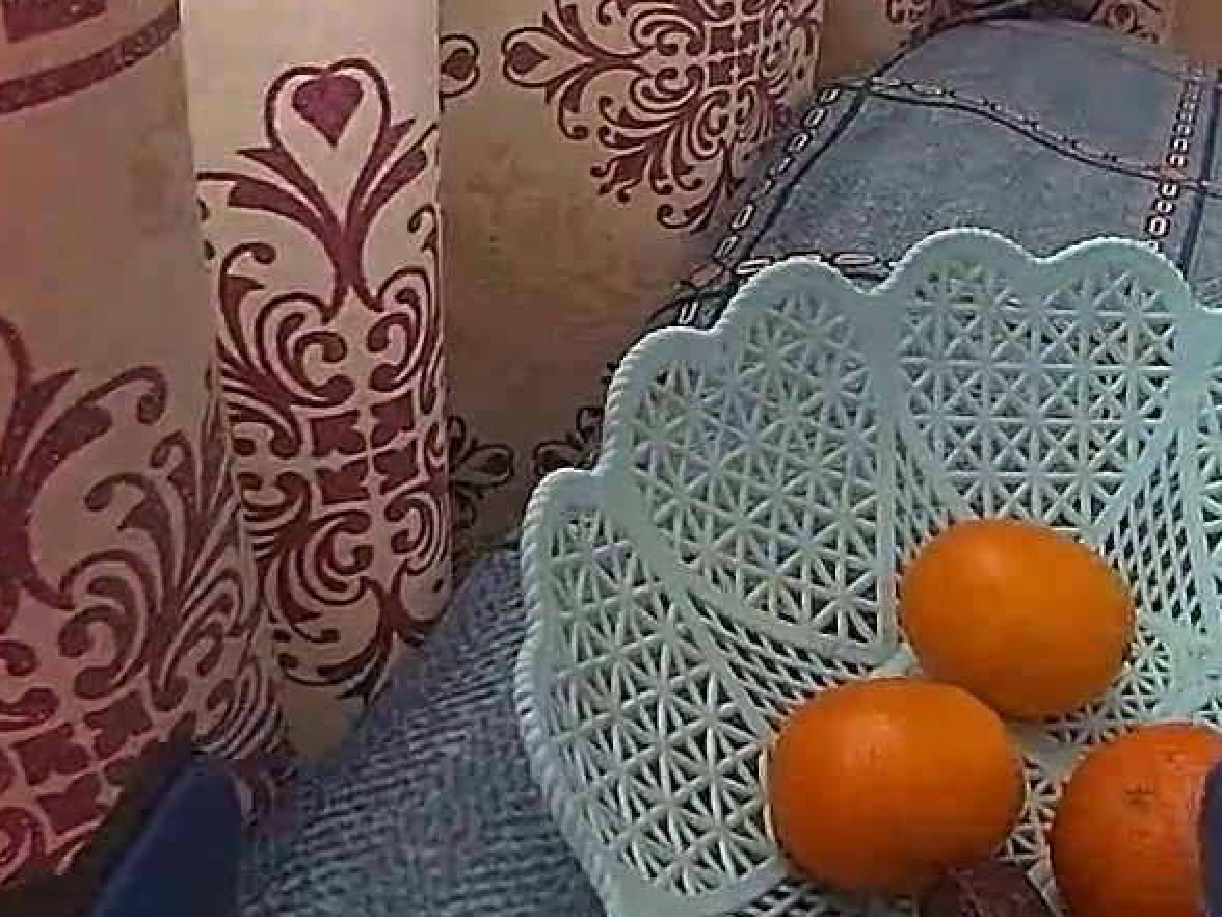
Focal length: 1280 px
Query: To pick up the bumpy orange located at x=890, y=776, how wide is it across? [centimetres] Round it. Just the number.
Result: 4
